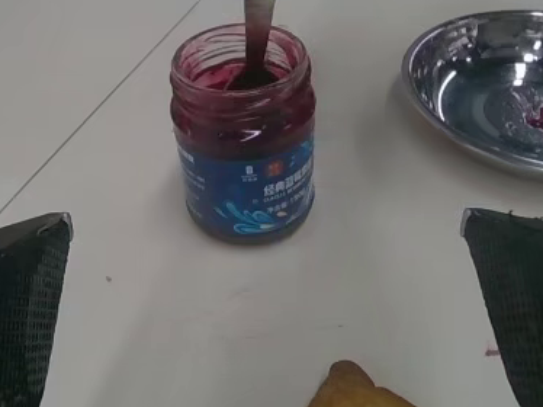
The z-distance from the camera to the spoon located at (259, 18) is twenty-one centimetres.
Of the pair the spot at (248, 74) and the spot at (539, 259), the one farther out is the spot at (248, 74).
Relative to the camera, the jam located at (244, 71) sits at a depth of twenty-three centimetres.
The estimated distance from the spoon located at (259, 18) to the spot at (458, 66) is seventeen centimetres.
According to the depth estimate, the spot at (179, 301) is twenty-five centimetres from the camera.
